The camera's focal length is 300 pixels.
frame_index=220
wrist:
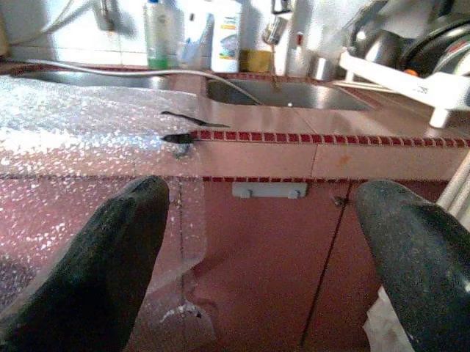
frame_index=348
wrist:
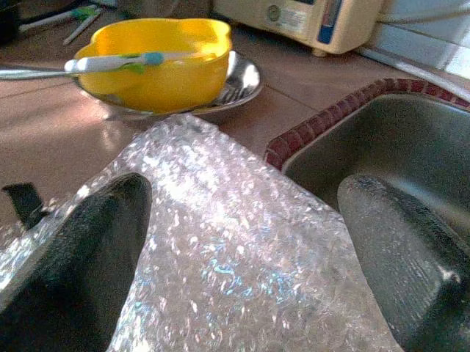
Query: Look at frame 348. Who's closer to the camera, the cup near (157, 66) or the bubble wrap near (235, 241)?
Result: The bubble wrap is in front.
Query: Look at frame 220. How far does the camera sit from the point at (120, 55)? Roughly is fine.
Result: The point at (120, 55) sits about 86 cm away.
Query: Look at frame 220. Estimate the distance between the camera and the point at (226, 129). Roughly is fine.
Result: About 45 cm from the camera.
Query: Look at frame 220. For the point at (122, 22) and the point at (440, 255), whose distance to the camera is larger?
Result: That's the point at (122, 22).
